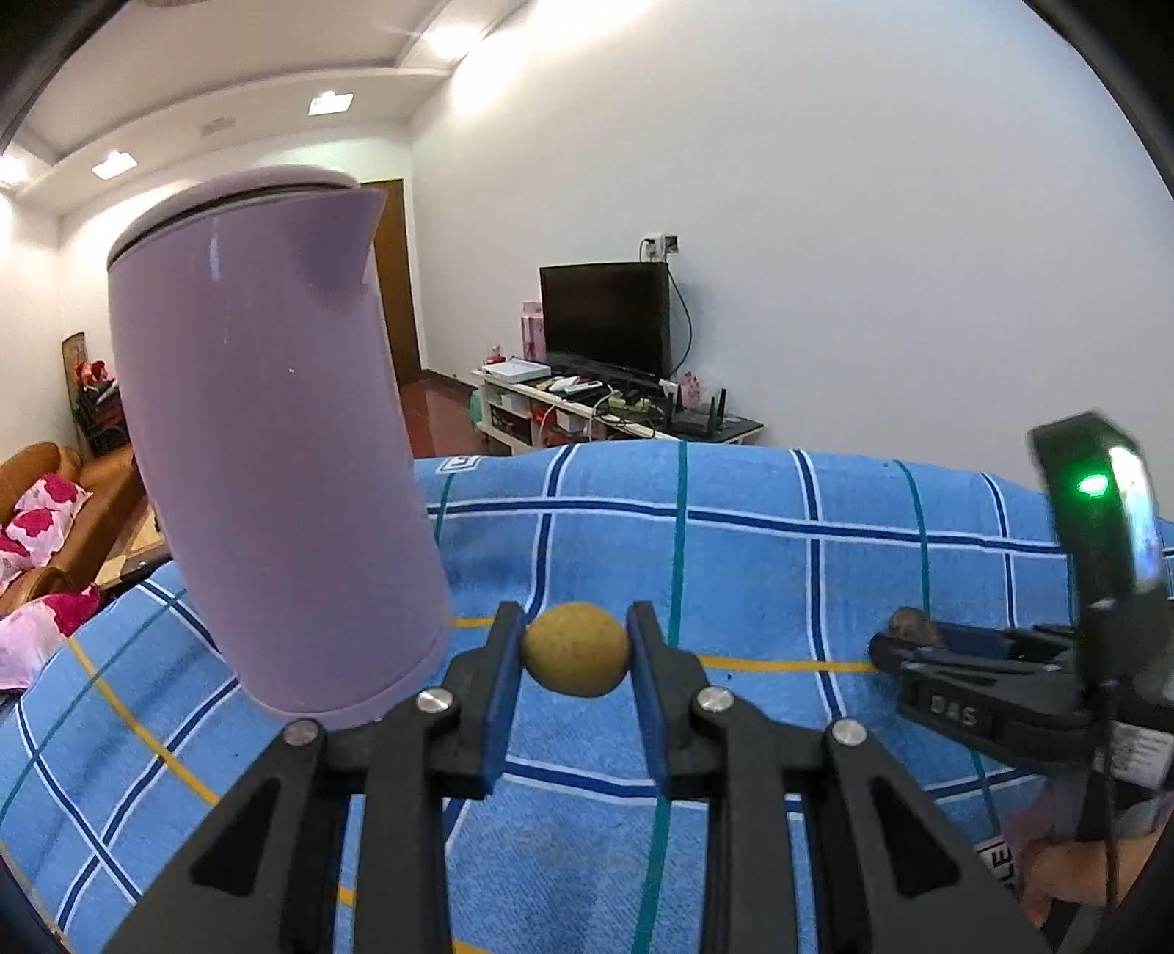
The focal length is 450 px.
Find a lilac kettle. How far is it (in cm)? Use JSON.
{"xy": [246, 310], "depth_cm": 10.2}
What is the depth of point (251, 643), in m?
0.146
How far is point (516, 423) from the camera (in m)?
2.202
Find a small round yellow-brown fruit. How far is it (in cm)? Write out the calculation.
Position in the image: (577, 650)
Edges: (570, 695), (581, 602)
Span in pixels = sqrt((581 - 570)^2 + (695 - 602)^2) = 94 px
Actual span ≈ 2.3 cm
Depth = focal length * actual span / span in pixels = 450 * 2.3 / 94 = 11.0 cm
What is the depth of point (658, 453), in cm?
27.5
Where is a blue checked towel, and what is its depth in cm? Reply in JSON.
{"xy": [764, 558], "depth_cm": 22.7}
